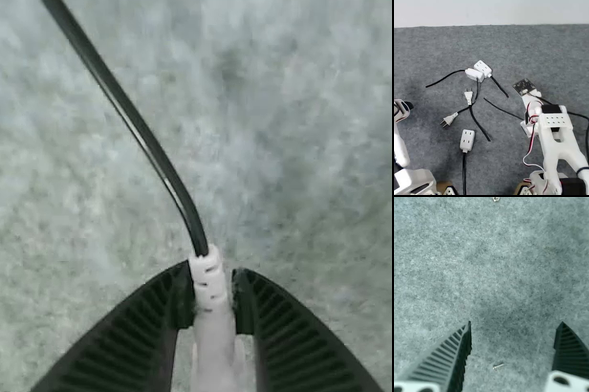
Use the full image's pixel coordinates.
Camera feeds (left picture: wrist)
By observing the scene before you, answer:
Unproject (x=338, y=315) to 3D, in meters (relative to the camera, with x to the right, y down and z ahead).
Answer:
(0.052, 0.044, 0.152)

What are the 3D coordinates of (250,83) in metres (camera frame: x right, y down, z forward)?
(0.017, -0.035, 0.133)

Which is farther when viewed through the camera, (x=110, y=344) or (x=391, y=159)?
(x=391, y=159)

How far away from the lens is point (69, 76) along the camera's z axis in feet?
0.447

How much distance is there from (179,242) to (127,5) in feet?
0.244

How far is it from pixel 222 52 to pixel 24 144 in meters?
0.068

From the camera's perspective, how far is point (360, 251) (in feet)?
0.477

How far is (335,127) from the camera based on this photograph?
0.135 m

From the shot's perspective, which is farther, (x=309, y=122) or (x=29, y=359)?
(x=29, y=359)

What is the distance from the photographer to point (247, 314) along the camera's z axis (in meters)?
0.112

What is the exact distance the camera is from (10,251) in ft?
0.498

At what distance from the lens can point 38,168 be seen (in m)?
0.144

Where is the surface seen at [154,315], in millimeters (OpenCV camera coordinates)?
(-10, 28, 103)

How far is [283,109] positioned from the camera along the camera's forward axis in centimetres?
13.5

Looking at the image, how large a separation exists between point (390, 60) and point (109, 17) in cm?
8.5

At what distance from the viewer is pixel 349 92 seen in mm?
132

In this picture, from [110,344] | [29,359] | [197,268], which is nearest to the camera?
[110,344]

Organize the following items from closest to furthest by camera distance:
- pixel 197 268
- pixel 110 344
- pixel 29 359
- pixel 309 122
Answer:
1. pixel 110 344
2. pixel 197 268
3. pixel 309 122
4. pixel 29 359

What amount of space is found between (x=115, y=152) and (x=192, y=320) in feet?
0.193

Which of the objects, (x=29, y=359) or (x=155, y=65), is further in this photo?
(x=29, y=359)

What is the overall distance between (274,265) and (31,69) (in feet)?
0.324

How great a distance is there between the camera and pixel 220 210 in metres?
0.144

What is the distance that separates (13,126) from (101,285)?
0.192 ft
